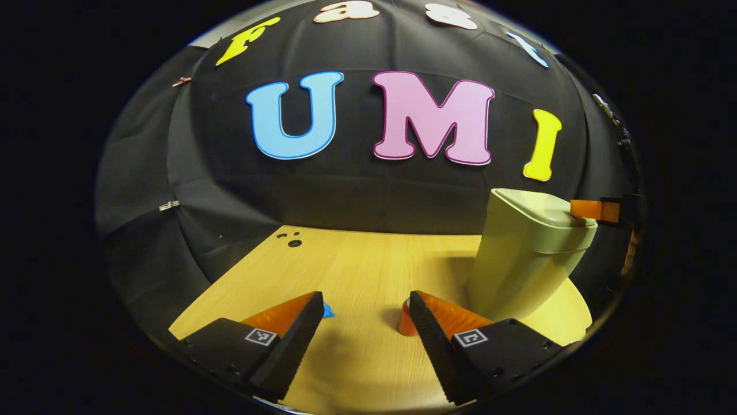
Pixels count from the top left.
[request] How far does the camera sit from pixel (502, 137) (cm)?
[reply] 41 centimeters
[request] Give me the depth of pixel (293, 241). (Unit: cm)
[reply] 65 centimeters
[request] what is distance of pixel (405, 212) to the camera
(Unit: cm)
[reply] 62 centimeters
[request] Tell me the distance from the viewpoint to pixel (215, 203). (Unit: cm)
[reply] 58 centimeters
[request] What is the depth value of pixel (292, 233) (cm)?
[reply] 70 centimeters
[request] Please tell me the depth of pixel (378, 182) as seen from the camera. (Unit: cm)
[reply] 56 centimeters
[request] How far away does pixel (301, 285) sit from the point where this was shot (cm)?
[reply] 44 centimeters
